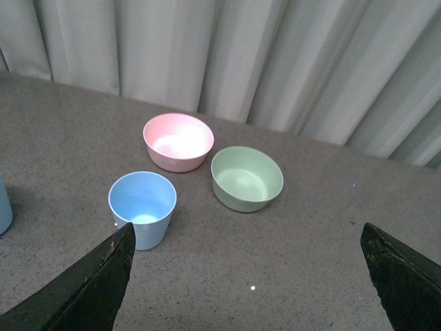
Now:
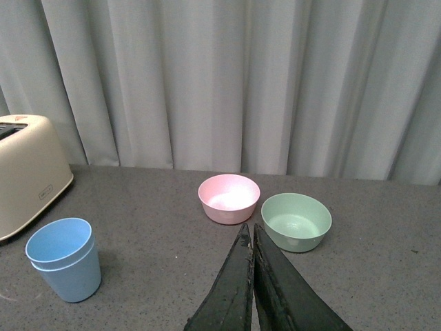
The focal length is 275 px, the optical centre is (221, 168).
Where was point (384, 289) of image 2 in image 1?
[317, 257]
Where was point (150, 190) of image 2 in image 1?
[87, 118]
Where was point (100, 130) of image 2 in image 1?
[23, 29]
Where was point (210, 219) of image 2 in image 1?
[154, 163]
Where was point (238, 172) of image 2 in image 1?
[195, 111]
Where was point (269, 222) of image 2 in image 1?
[217, 176]
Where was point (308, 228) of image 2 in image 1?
[258, 187]
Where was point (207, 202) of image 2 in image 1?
[152, 144]
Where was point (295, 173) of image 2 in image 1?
[255, 122]
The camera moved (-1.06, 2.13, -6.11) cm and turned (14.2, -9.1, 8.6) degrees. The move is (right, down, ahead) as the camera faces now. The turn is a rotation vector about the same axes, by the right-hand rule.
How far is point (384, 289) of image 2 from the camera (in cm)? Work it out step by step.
Match in image 1: (317, 257)
Lens distortion: small
With the camera's turn undone = (317, 257) rotated by (-14.2, 9.1, -8.6) degrees = (406, 329)
Disparity in y = 329 - 289 = 40 px
Pixels from centre = 329 - 168 = 161 px
Depth = (focal length * move down - pixels from centre * move ahead) / disparity = (275 * 2.13 - 161 * (-6.11)) / 40 = (585.75 - (-983.71)) / 40 = 1569.46 / 40 = 39.2 cm
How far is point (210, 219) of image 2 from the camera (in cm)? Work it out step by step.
Match in image 1: (154, 163)
Lens distortion: small
With the camera's turn undone = (154, 163) rotated by (-14.2, 9.1, -8.6) degrees = (203, 238)
Disparity in y = 238 - 219 = 19 px
Pixels from centre = 238 - 168 = 70 px
Depth = (focal length * move down - pixels from centre * move ahead) / disparity = (275 * 2.13 - 70 * (-6.11)) / 19 = (585.75 - (-427.7)) / 19 = 1013.45 / 19 = 53.3 cm
